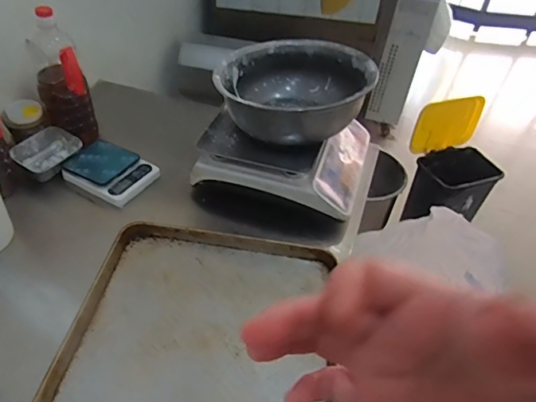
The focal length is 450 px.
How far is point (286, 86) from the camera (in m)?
0.870
